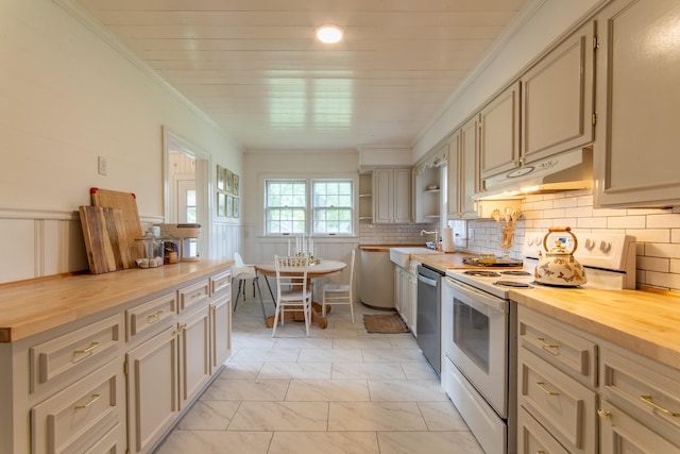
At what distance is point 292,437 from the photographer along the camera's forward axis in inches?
70.9

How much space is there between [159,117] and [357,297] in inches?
143

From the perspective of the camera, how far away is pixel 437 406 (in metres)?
2.10

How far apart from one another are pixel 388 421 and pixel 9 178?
234cm

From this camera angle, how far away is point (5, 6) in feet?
4.58

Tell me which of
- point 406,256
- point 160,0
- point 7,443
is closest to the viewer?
point 7,443

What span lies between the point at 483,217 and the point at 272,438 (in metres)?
2.14

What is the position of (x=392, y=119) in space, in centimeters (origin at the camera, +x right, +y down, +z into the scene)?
(61, -124, 363)

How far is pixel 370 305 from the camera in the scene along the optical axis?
4.55 metres

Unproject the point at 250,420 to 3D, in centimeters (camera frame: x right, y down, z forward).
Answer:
(-56, 120, 196)

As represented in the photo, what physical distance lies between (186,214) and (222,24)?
3588 mm

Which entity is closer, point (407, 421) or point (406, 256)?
point (407, 421)

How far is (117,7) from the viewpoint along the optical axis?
175 centimetres

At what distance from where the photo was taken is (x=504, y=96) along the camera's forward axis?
206 centimetres

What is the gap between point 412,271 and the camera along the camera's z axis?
10.8ft

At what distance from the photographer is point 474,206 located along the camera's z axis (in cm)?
263

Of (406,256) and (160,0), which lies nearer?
(160,0)

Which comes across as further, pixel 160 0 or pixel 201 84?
pixel 201 84

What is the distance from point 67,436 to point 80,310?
41 cm

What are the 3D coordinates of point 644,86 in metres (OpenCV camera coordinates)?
(1.05, -0.48, 1.09)

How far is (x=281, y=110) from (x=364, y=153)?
68.8 inches

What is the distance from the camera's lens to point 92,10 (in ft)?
5.80

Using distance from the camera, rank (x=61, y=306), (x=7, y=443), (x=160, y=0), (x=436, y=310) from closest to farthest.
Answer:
1. (x=7, y=443)
2. (x=61, y=306)
3. (x=160, y=0)
4. (x=436, y=310)
